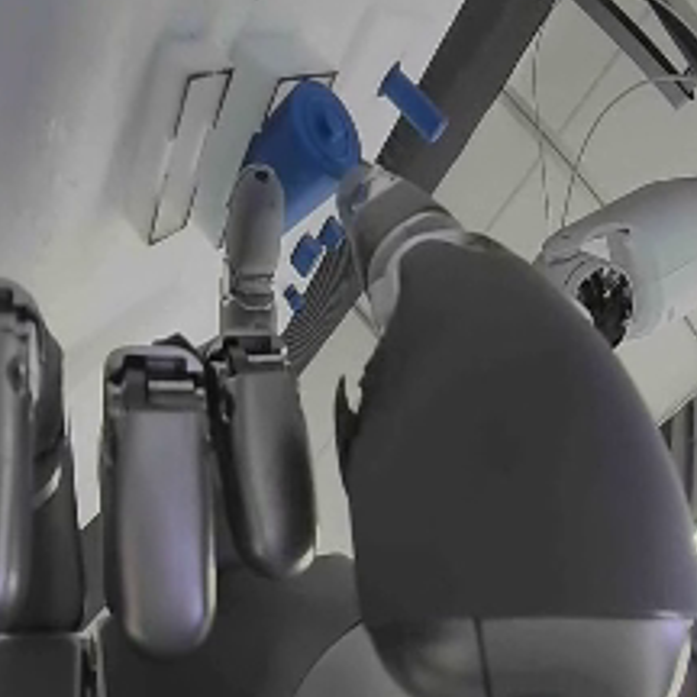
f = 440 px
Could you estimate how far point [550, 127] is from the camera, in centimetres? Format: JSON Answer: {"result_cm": 130.8}
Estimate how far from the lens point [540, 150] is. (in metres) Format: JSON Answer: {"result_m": 1.360}
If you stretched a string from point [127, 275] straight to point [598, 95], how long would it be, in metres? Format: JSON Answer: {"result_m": 1.504}
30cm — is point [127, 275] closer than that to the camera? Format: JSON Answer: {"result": true}
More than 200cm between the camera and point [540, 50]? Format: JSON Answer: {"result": false}
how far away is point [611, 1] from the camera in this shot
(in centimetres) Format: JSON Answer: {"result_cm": 67.0}
